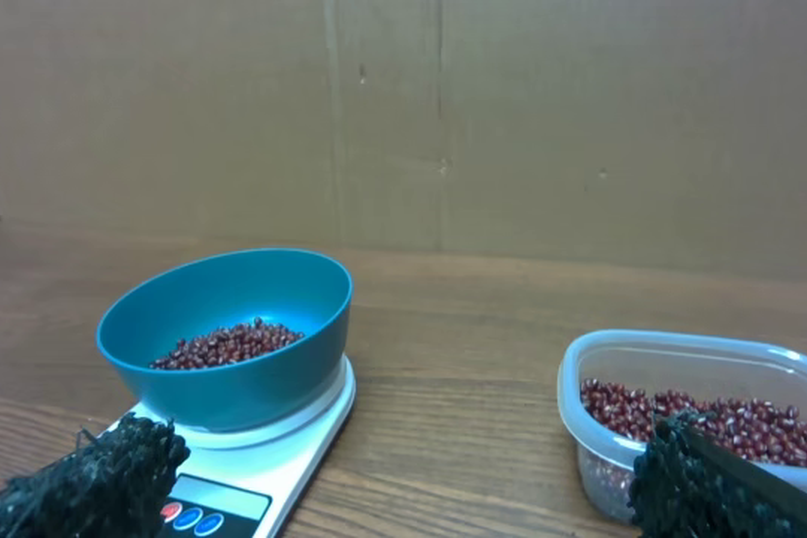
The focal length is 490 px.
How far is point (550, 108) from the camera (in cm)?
54.8
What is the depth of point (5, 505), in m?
0.059
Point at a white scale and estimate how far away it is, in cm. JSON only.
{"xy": [245, 471], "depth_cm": 29.8}
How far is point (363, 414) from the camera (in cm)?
37.3
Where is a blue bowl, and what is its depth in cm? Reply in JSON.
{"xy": [286, 286], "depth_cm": 40.7}
